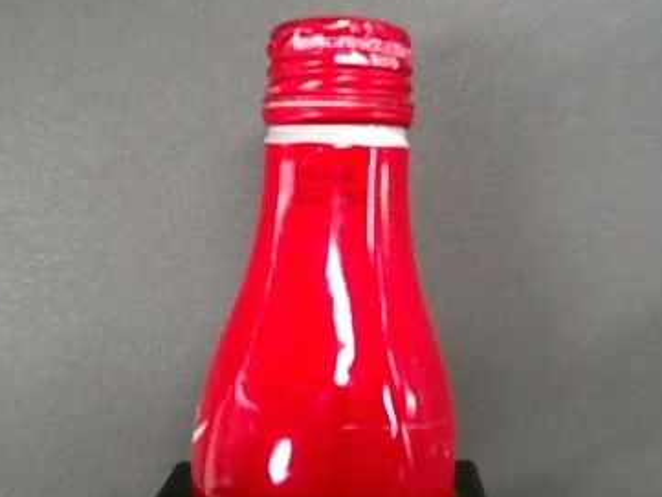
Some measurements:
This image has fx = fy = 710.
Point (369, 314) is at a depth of 12.3 centimeters.
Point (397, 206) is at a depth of 12.9 centimeters.
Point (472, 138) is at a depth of 17.6 centimeters.
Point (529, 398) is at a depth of 18.2 centimeters.
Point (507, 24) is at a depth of 17.4 centimeters.
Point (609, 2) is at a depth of 17.2 centimeters.
